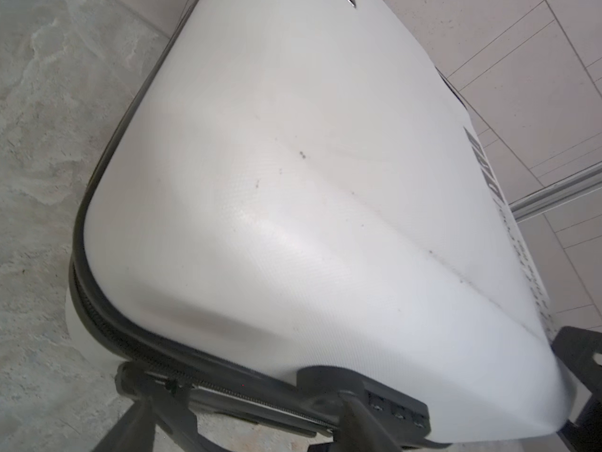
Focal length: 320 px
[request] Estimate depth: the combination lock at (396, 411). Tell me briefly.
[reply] About 14.0 cm from the camera.
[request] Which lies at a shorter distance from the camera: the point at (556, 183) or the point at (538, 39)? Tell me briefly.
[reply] The point at (538, 39), I think.
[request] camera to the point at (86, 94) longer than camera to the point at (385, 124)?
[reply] Yes
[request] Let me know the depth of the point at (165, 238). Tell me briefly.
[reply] Roughly 8.9 cm.
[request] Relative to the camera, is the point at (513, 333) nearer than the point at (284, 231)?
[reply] No
